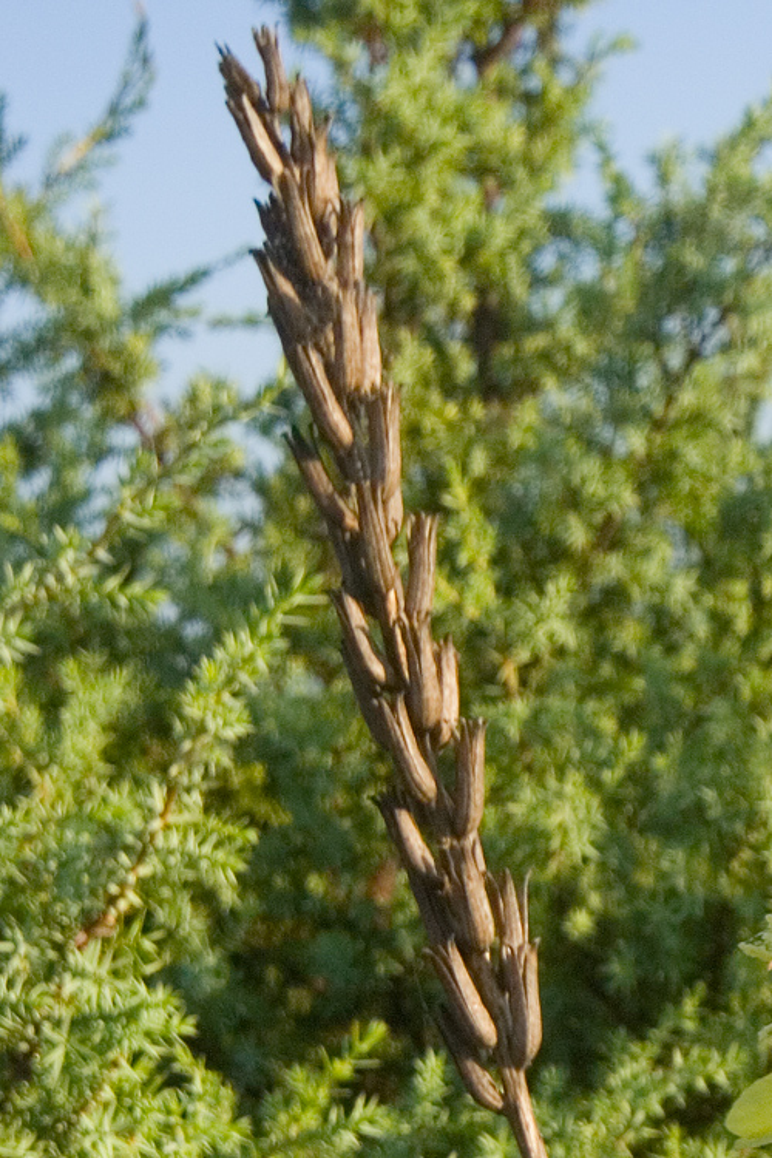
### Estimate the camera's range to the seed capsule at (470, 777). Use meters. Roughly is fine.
Around 0.40 m.

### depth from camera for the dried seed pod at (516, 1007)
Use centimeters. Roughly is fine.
The camera is 40 cm from the dried seed pod at (516, 1007).

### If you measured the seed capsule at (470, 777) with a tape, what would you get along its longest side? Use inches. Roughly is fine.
That's around 1 in.

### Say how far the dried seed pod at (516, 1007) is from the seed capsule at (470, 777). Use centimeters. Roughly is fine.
Estimated: 5 cm.

